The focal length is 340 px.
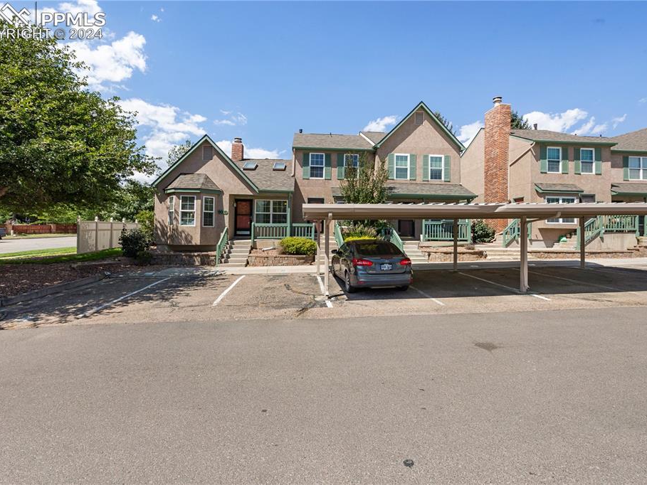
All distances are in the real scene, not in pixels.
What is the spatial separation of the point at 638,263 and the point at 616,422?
1864cm

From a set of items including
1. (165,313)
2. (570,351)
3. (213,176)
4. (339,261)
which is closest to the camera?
(570,351)

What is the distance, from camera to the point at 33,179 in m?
9.49

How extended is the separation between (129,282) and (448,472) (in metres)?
12.7

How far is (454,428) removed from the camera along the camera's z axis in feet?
10.6

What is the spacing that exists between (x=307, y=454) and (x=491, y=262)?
16693 millimetres

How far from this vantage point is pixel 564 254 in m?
19.4

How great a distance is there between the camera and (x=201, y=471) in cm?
271

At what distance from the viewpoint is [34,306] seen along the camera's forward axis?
29.0 ft

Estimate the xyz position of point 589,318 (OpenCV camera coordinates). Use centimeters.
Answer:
(576, 164, 733)

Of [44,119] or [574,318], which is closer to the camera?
[574,318]

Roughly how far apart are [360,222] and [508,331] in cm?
1330

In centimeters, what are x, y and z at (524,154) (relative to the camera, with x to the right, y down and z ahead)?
(1388, -607, 2340)

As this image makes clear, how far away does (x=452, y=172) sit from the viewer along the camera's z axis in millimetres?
23693

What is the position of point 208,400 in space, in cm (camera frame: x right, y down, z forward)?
(-129, 177, 387)

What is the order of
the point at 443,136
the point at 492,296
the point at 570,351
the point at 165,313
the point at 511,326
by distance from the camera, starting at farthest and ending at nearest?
the point at 443,136, the point at 492,296, the point at 165,313, the point at 511,326, the point at 570,351

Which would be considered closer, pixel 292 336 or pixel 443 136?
pixel 292 336

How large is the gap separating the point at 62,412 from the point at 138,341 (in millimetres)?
2415

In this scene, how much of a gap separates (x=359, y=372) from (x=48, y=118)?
1149 cm

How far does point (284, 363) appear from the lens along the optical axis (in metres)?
4.94

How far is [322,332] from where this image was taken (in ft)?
21.4

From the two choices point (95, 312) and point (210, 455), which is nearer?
point (210, 455)

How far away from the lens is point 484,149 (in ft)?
84.2
